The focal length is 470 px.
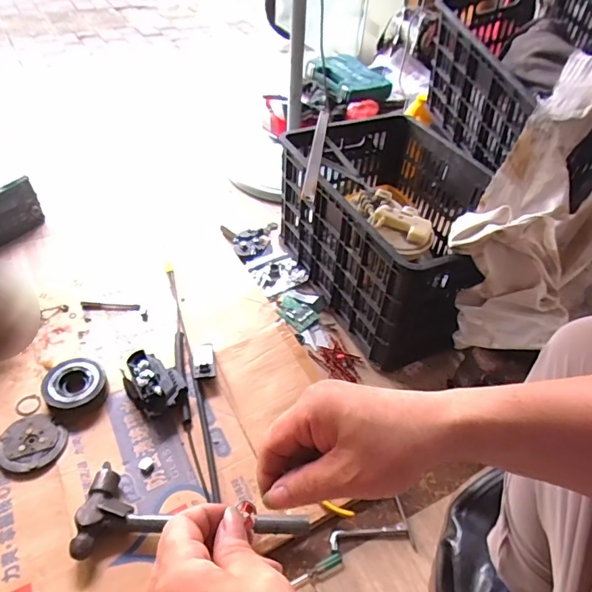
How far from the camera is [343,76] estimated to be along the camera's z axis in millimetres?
1516

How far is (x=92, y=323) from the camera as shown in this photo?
3.191 ft

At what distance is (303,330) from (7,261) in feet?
2.40

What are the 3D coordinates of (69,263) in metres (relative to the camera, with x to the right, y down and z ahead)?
(-0.548, -0.078, 1.129)

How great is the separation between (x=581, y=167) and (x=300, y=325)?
2.210 ft

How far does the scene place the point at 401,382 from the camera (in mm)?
929

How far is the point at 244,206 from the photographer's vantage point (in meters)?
1.31

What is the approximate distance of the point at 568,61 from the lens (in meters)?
0.92

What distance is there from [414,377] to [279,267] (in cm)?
39.5

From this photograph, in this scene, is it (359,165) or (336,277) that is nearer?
(336,277)

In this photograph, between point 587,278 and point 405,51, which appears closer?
point 587,278

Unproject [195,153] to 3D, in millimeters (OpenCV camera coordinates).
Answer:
(-378, -536, 1755)

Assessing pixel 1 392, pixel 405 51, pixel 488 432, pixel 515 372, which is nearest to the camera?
pixel 488 432

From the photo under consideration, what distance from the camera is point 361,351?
37.74 inches

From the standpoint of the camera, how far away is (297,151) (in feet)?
3.14

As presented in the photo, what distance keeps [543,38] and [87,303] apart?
3.707 feet

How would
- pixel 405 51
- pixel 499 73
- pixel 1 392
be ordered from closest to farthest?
pixel 1 392
pixel 499 73
pixel 405 51

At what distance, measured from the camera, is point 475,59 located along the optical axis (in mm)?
1012

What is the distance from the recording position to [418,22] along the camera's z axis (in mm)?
1623

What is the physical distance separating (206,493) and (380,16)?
2.14 m

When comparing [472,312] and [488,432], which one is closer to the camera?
[488,432]

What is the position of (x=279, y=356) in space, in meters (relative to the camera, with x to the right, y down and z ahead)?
(-0.032, 0.117, 0.901)

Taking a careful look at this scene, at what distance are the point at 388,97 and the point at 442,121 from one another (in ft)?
1.17
